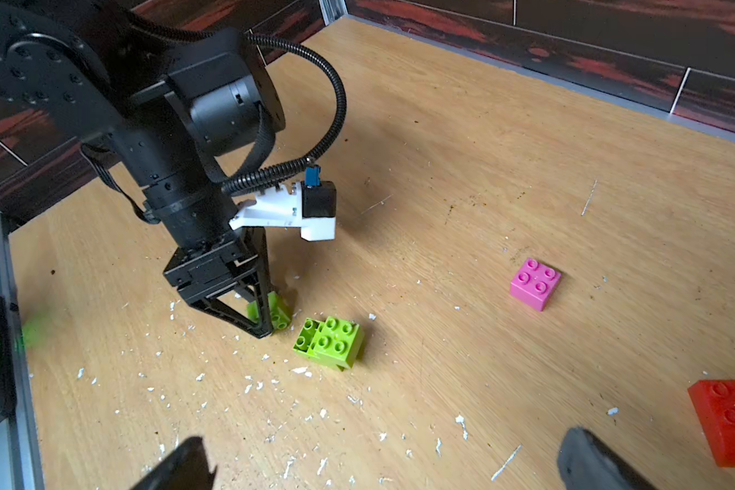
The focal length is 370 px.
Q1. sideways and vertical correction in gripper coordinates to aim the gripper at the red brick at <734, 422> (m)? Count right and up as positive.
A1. 0.227, -0.114

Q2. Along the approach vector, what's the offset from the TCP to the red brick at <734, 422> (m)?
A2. 0.102

